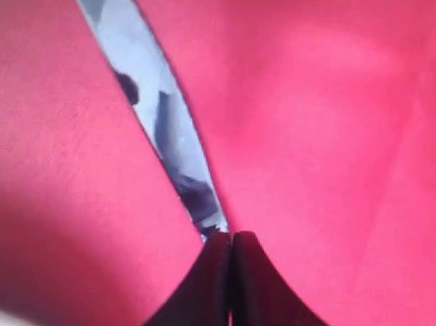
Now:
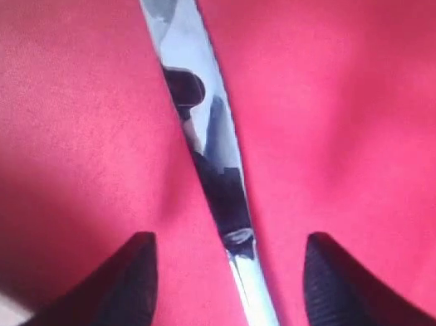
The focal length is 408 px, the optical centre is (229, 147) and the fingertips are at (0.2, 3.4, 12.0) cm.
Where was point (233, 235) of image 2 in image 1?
[206, 221]
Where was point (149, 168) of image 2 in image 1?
[117, 172]
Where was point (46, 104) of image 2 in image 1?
[4, 123]
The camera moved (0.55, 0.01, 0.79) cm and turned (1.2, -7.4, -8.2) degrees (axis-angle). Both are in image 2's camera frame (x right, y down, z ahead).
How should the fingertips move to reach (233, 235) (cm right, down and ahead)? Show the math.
Same point in image 1: (206, 221)
Lens distortion: small
Without the rotation = (206, 221) rotated by (-1.2, 7.4, 8.2) degrees = (248, 230)
Shift in x = 248 - 233 = 15 px
Pixels from centre = 248 - 229 = 19 px
Depth = (focal length * move right - pixels from centre * move ahead) / shift = (408 * 0.55 - 19 * 0.79) / 15 = (224.4 - 15.01) / 15 = 209.39 / 15 = 14.0 cm
Right of the camera = (x - centre x) * depth / focal length = (233 - 229) * 14.0 / 408 = 0.1 cm
Down from the camera = (y - centre y) * depth / focal length = (235 - 147) * 14.0 / 408 = 3.0 cm
From the fingertips = (right, down, depth) - fingertips = (0.1, 3.0, 14.0) - (0.2, 3.4, 12.0) = (-0.1, -0.4, 2.0) cm
Is that point where the fingertips would close? no
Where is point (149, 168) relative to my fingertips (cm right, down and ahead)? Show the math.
Same point in image 1: (117, 172)
Lens distortion: small
Without the rotation = (117, 172) rotated by (-1.2, 7.4, 8.2) degrees = (169, 168)
Shift in x = 169 - 149 = 20 px
Pixels from centre = 169 - 229 = -60 px
Depth = (focal length * move right - pixels from centre * move ahead) / shift = (408 * 0.55 - (-60) * 0.79) / 20 = (224.4 - (-47.4)) / 20 = 271.8 / 20 = 13.6 cm
Right of the camera = (x - centre x) * depth / focal length = (149 - 229) * 13.6 / 408 = -2.7 cm
Down from the camera = (y - centre y) * depth / focal length = (168 - 147) * 13.6 / 408 = 0.7 cm
From the fingertips = (right, down, depth) - fingertips = (-2.7, 0.7, 13.6) - (0.2, 3.4, 12.0) = (-2.9, -2.7, 1.6) cm
Is that point where the fingertips would close? no
